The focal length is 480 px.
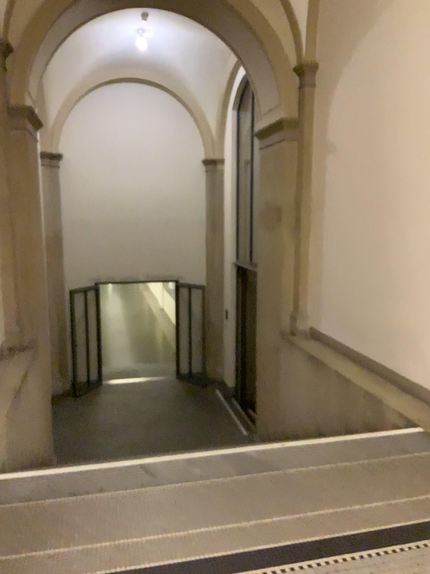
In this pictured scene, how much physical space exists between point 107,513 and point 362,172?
11.9 ft

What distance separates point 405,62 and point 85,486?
3841 mm

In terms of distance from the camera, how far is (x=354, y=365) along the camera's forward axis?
471cm

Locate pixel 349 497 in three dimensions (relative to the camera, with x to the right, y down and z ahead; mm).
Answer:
(701, 1114, 2529)

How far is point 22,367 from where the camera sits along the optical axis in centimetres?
436

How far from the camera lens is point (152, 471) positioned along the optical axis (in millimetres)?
2752

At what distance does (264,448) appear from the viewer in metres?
3.04

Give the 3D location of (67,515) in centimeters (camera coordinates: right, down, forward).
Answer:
(-73, 113, 238)

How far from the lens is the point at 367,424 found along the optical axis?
4148 millimetres

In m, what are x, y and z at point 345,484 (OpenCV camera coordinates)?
(0.71, 1.10, 2.66)

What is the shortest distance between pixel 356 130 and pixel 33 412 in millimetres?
3945

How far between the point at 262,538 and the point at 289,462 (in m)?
0.74

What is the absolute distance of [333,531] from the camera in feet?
7.42

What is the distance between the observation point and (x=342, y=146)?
4.94 metres

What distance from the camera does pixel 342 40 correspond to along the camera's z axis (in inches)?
193

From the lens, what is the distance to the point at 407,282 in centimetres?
392

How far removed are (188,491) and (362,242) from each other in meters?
2.96
